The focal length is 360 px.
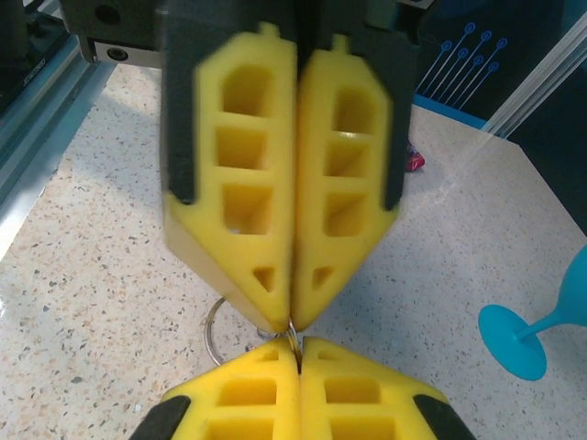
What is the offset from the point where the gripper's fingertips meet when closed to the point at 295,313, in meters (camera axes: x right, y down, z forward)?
(-0.001, -0.015, -0.013)

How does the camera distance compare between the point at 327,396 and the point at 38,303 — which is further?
the point at 38,303

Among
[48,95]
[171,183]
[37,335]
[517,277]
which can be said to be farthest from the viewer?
[517,277]

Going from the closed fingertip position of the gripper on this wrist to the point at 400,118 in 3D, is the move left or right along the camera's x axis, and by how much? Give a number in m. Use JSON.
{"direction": "right", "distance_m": 0.024}

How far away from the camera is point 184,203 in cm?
6.8

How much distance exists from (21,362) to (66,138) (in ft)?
0.643

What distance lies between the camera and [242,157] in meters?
0.077

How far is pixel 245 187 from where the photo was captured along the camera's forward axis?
2.83 inches

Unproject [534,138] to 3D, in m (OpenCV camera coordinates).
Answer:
(0.466, -0.165, 0.692)

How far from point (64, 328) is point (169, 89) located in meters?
0.200

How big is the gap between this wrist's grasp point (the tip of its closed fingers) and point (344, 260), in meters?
0.030

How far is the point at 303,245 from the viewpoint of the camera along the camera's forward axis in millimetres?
79

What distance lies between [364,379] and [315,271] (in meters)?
0.024

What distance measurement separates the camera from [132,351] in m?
0.213

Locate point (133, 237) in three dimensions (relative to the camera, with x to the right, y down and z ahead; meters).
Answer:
(-0.118, 0.010, 0.261)

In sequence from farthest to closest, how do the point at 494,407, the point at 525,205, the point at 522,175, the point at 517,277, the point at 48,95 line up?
the point at 522,175 → the point at 525,205 → the point at 517,277 → the point at 48,95 → the point at 494,407

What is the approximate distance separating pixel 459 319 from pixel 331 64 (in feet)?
1.061

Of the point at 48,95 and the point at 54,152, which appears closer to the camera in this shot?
the point at 54,152

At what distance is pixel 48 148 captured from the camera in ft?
0.970

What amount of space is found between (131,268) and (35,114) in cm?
18.4

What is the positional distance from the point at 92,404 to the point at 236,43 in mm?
203

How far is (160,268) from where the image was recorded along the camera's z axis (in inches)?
10.01

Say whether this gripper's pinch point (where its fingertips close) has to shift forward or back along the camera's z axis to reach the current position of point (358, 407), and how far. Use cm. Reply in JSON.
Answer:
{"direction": "back", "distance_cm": 3.3}

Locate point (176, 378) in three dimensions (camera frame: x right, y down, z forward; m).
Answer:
(-0.071, 0.092, 0.213)

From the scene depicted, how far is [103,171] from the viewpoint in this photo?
0.947 ft

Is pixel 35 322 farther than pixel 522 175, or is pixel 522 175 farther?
pixel 522 175

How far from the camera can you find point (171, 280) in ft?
0.826
